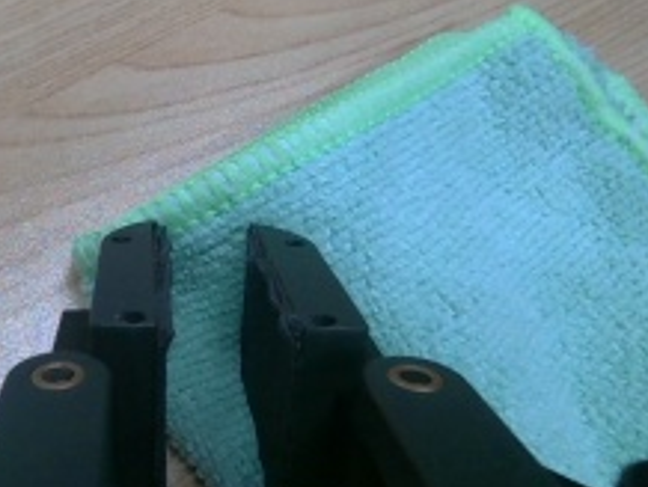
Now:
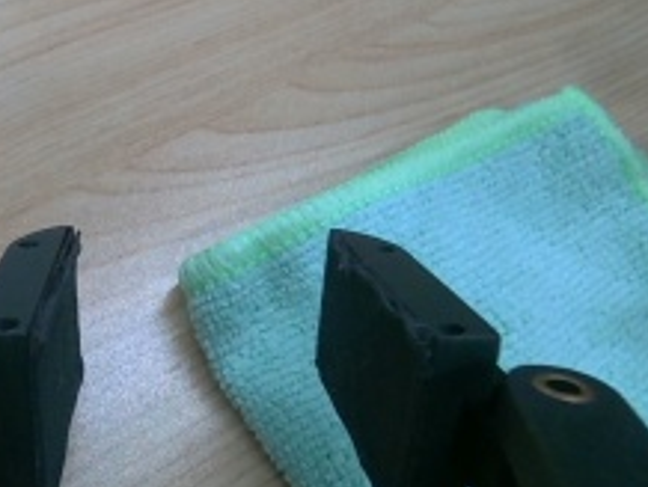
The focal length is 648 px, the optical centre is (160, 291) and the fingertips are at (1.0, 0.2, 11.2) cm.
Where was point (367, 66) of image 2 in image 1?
out of view
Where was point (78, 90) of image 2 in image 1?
out of view
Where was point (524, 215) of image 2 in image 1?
[477, 160]
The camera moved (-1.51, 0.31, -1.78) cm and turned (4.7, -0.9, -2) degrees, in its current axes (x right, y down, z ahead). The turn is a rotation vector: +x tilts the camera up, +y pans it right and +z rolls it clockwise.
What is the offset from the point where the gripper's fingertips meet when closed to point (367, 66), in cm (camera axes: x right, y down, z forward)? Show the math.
In image 1: out of view, so can't triangulate
Depth ≈ 17.4 cm
Right of the camera = (x − centre x) × depth / focal length = (367 − 160) × 17.4 / 648 = 5.6 cm
Down from the camera = (y − centre y) × depth / focal length = (66 − 291) × 17.4 / 648 = -6.0 cm
Offset = (right, down, depth) − fingertips = (5.6, -6.0, 17.4) − (1.0, 0.2, 11.2) = (4.6, -6.2, 6.2) cm
Would closing now pinch that exact spot? no
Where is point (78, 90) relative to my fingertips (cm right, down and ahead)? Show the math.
In image 1: out of view, so can't triangulate
Depth ≈ 15.4 cm
Right of the camera = (x − centre x) × depth / focal length = (78 − 160) × 15.4 / 648 = -1.9 cm
Down from the camera = (y − centre y) × depth / focal length = (90 − 291) × 15.4 / 648 = -4.8 cm
Offset = (right, down, depth) − fingertips = (-1.9, -4.8, 15.4) − (1.0, 0.2, 11.2) = (-2.9, -5.0, 4.2) cm
Would closing now pinch that exact spot? no
